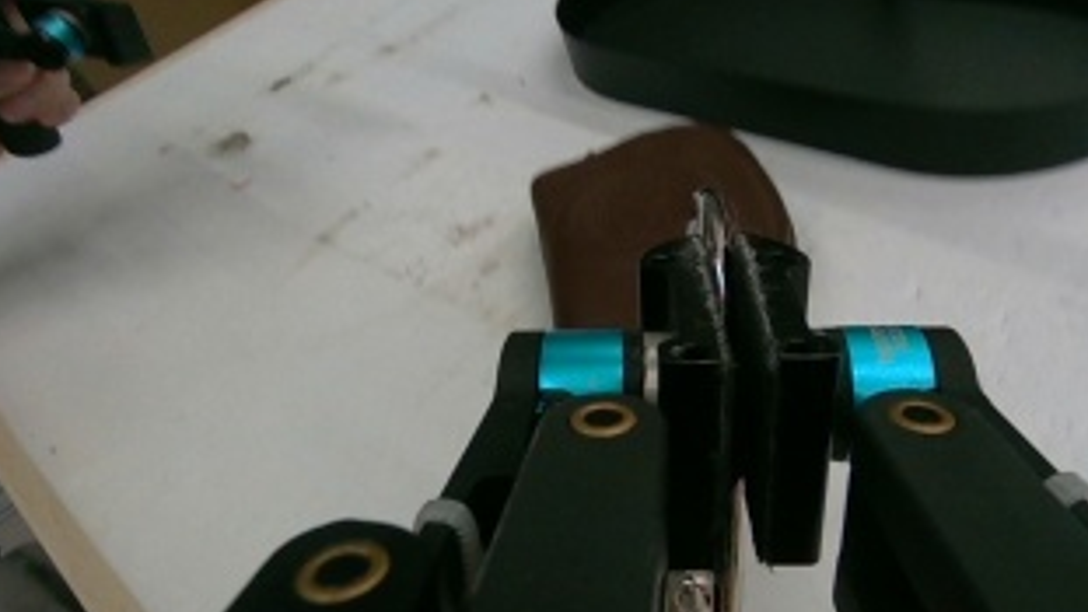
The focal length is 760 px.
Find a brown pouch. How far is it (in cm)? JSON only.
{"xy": [613, 201], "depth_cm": 27.6}
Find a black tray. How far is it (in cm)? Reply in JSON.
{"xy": [953, 50], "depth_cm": 34.0}
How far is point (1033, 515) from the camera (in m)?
0.06
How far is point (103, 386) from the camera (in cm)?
31.4
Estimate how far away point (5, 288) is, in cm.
38.7
